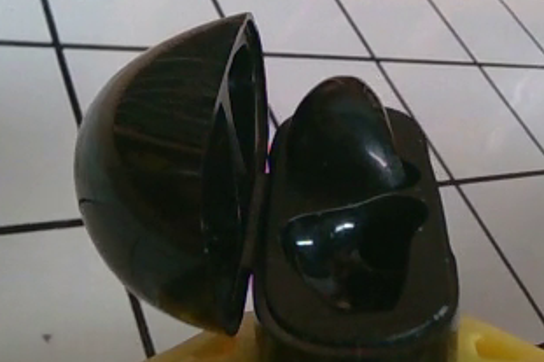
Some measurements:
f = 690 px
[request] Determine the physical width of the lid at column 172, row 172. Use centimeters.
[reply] ~2.0 cm
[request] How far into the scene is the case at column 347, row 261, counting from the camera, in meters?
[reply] ~0.071 m
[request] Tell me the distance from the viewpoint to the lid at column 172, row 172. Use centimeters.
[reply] ~6.3 cm
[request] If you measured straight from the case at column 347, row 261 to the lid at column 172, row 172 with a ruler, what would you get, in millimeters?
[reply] ~20 mm
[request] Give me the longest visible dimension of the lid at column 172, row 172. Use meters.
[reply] ~0.031 m
